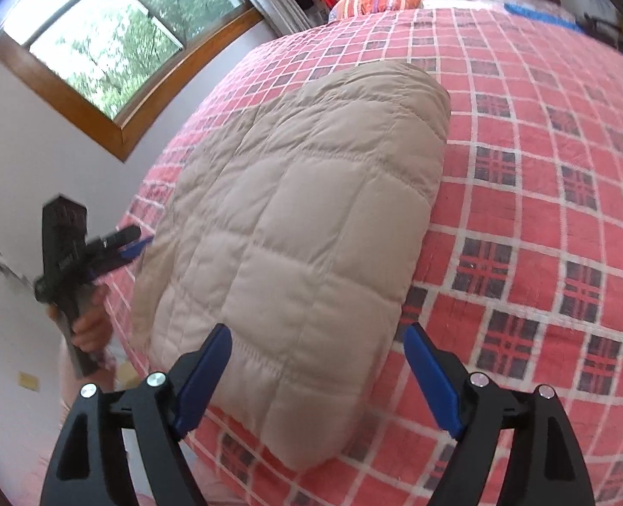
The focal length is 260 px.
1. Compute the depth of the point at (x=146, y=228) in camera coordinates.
Relative to the camera, the point at (x=146, y=228) sits at a depth of 49.3 cm.
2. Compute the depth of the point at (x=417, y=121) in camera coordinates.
Relative to the camera, the point at (x=417, y=121) sits at a depth of 15.4 cm.
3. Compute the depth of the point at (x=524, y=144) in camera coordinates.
Relative to the camera, the point at (x=524, y=144) sits at a depth of 18.7 cm.
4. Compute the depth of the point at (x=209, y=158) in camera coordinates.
Relative to the camera, the point at (x=209, y=158) sits at a depth of 23.8 cm.
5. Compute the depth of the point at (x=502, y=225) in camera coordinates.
Relative to the camera, the point at (x=502, y=225) sits at a depth of 17.7 cm.
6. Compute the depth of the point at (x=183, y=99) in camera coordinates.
Relative to the camera, the point at (x=183, y=99) sits at a depth of 118.9 cm.
